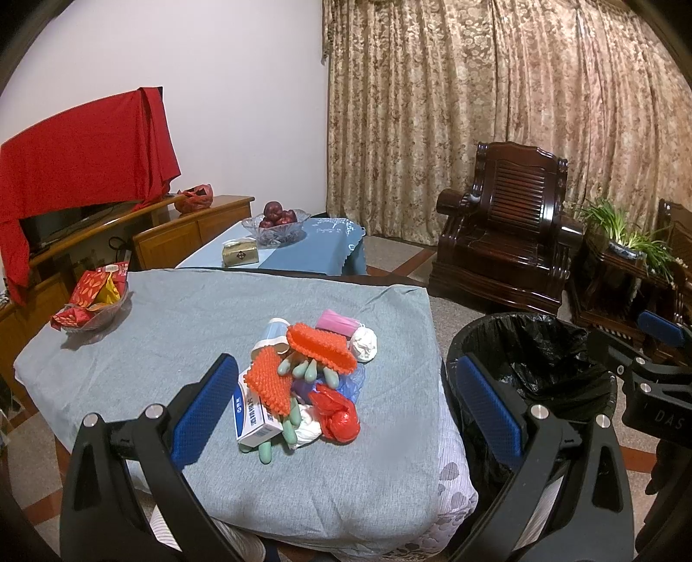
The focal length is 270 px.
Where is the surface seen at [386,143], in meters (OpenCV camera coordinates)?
(0.343, -1.287, 2.188)

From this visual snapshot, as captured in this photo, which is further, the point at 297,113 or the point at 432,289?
the point at 297,113

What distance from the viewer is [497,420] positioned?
2.78 inches

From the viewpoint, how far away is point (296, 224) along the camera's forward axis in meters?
0.92

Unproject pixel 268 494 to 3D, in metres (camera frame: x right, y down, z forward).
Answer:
(-0.094, 0.246, 0.229)

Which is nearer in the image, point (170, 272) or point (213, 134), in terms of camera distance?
point (170, 272)

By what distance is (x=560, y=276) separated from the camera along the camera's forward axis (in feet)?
3.39

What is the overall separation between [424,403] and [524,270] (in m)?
1.17

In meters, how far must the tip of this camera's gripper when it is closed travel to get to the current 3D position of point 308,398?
0.23

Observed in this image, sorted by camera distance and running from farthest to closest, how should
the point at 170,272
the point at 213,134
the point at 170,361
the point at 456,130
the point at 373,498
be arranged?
the point at 456,130 > the point at 213,134 > the point at 170,272 > the point at 170,361 > the point at 373,498

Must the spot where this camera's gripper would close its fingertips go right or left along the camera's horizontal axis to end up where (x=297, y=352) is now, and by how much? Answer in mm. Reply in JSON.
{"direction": "left", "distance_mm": 71}

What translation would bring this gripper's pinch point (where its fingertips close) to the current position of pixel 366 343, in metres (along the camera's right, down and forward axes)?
(0.029, 0.061, 0.293)

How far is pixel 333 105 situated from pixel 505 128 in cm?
172.2

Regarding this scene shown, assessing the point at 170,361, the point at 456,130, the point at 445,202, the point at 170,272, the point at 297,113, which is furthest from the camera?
the point at 297,113

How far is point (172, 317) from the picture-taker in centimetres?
54.8

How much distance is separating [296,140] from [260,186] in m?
0.61

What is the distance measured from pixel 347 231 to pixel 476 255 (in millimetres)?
702

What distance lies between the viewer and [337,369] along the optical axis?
340mm

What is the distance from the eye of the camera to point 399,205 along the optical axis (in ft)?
7.81

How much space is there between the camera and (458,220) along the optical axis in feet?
4.61

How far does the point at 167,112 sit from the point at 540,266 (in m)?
2.43

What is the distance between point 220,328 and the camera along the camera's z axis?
51.9cm

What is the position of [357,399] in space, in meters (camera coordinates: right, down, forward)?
(0.012, 0.162, 0.352)

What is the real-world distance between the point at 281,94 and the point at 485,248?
210.3cm

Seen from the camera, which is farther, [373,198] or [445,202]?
[373,198]

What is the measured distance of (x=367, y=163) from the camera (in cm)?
236.3

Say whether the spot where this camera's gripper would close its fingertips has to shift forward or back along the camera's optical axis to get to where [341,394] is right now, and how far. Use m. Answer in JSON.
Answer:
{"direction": "forward", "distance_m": 0.180}
